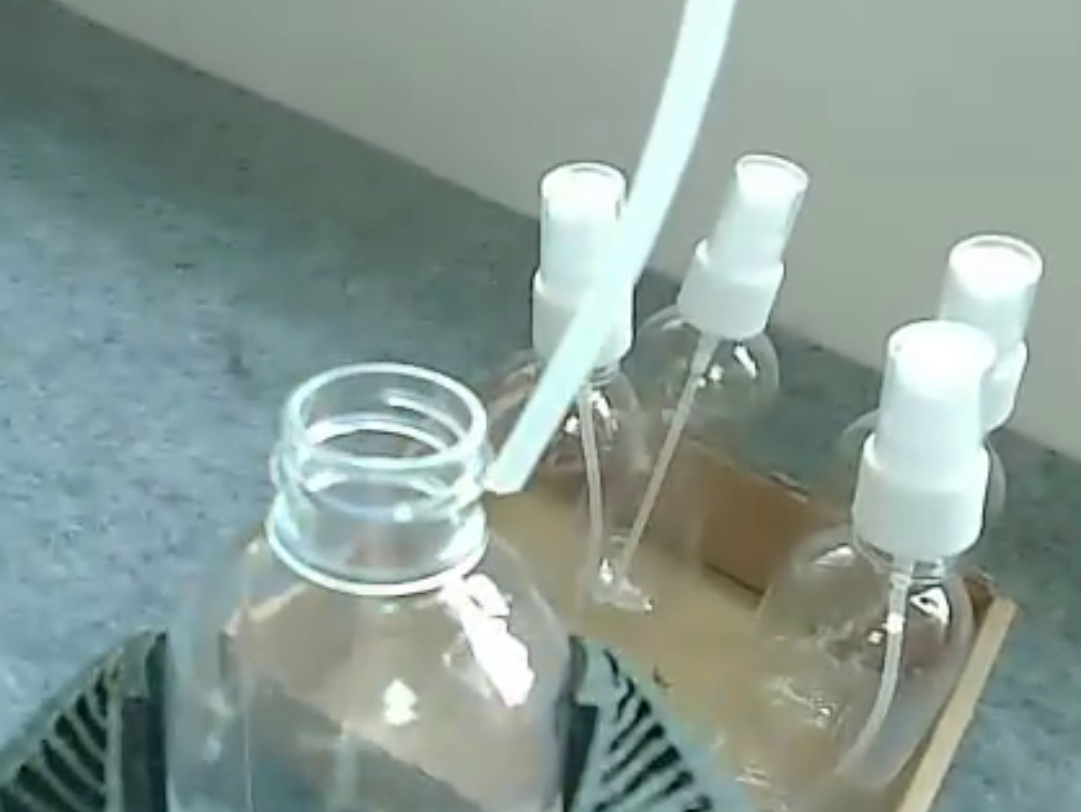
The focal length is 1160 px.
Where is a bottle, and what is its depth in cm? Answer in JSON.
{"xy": [368, 663], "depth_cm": 11.1}
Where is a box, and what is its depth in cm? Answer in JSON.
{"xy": [761, 515], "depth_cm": 35.0}
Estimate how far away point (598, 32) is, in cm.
49.6
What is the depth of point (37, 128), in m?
0.557
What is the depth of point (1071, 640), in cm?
37.1
